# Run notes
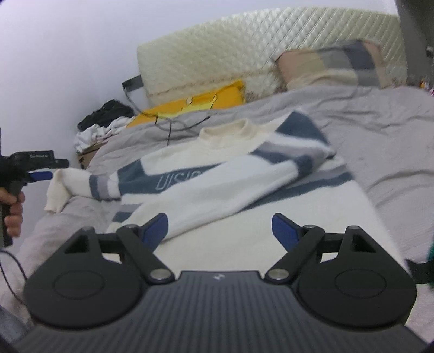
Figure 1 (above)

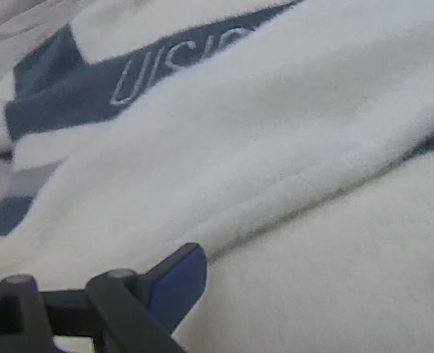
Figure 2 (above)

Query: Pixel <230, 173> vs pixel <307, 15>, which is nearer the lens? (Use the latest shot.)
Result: pixel <230, 173>
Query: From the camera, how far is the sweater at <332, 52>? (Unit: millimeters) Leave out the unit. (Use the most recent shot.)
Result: 212
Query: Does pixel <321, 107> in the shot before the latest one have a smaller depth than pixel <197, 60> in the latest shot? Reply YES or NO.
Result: NO
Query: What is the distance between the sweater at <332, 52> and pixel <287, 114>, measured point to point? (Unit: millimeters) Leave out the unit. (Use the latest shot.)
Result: 39
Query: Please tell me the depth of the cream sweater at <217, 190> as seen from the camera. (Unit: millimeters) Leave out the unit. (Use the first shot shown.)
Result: 350
